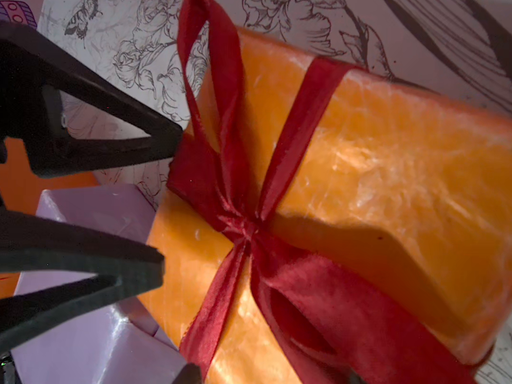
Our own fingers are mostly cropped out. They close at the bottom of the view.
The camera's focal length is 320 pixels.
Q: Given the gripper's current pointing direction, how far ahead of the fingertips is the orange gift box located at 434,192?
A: 1.6 cm.
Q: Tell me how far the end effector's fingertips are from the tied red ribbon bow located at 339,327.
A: 2.6 cm.
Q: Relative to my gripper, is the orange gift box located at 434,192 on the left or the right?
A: Right.
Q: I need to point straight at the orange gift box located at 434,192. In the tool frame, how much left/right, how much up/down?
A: Right by 4.3 cm and up by 5.1 cm.
